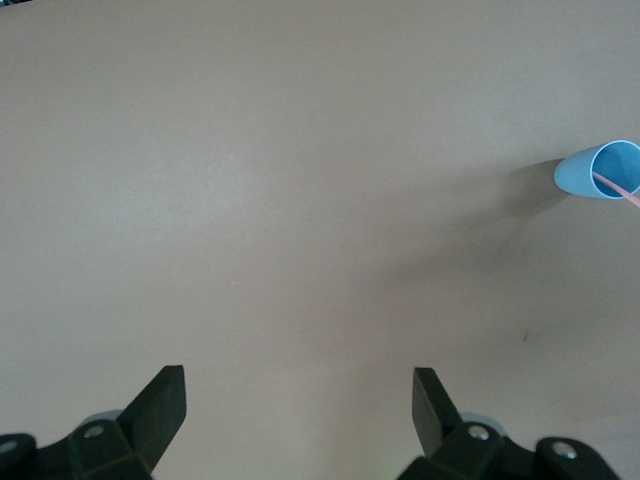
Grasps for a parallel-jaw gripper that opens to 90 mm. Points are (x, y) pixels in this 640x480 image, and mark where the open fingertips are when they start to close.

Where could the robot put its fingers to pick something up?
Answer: [[578, 203], [582, 138]]

